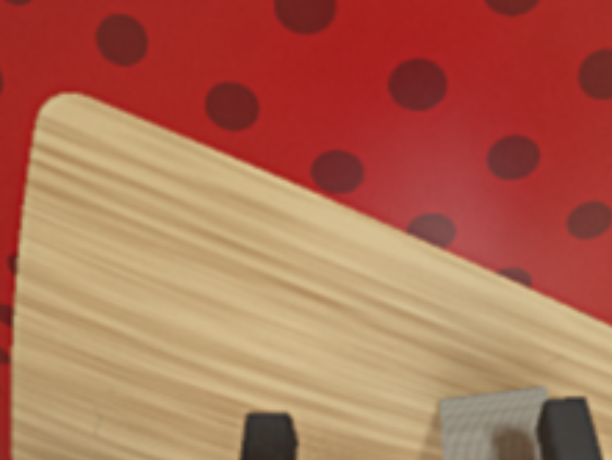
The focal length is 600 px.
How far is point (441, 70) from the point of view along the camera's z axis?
11.1cm

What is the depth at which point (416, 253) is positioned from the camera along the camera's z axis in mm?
140

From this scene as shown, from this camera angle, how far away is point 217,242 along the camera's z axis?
14.5 centimetres

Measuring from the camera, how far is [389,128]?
0.395 ft

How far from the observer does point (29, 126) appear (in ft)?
0.423

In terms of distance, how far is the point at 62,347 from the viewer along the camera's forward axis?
0.181m

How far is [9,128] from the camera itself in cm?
13.0

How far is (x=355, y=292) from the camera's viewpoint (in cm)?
15.0

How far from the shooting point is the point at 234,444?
0.208 metres
